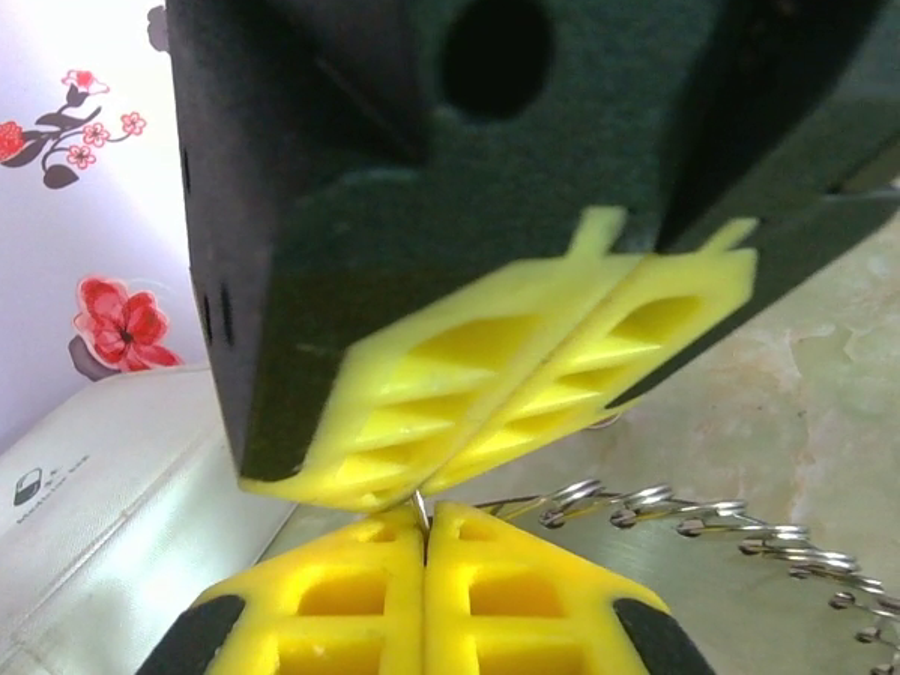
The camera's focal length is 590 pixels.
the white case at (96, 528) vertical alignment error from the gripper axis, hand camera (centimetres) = down: 17.6
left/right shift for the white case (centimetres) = left: 17.3
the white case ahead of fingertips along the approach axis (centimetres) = 14.1
